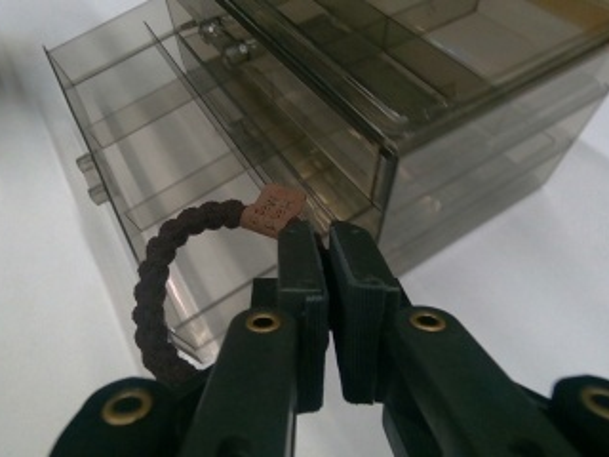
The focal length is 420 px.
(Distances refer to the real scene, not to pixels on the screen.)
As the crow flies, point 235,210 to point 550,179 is 23 cm.
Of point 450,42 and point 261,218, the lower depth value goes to point 261,218.
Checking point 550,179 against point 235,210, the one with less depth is point 235,210.
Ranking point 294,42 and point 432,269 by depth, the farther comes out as point 432,269.
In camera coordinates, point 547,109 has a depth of 18 cm.
